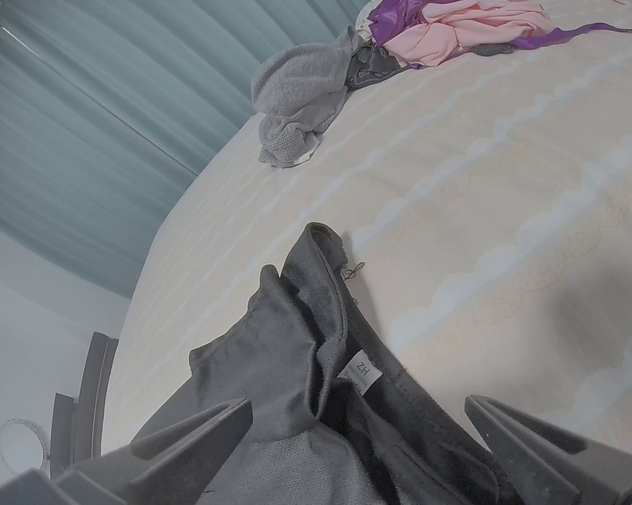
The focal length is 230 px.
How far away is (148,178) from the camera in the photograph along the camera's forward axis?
1.439 meters

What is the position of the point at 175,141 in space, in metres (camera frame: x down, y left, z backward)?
(-0.706, 0.886, -1.334)

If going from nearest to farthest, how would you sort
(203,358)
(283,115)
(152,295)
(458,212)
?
(458,212), (203,358), (283,115), (152,295)

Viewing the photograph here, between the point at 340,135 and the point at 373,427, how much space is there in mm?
303

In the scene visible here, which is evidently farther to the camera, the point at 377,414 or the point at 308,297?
the point at 308,297

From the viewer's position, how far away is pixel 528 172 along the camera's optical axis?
0.105 meters

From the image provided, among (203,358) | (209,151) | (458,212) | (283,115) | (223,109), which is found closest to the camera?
(458,212)

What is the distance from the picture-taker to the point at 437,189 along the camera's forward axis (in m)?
0.144

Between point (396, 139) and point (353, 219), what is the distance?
0.095m

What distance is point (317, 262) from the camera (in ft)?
0.477

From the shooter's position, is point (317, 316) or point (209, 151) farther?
point (209, 151)

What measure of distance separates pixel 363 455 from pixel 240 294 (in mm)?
196

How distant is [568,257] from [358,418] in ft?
0.417

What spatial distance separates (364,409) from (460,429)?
45 mm

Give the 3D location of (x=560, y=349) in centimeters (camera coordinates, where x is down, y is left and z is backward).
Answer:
(3.7, -9.8, -5.8)

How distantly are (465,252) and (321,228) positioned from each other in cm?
9.5

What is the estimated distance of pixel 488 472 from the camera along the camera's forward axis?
0.049 meters

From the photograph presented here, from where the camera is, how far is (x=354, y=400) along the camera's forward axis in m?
0.098

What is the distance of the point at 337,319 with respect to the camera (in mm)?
118

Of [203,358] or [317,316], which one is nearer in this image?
[317,316]

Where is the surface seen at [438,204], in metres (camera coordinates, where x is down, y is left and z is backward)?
(-0.032, -0.077, -0.137)

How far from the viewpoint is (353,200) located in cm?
19.5

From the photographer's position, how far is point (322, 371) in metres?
0.109
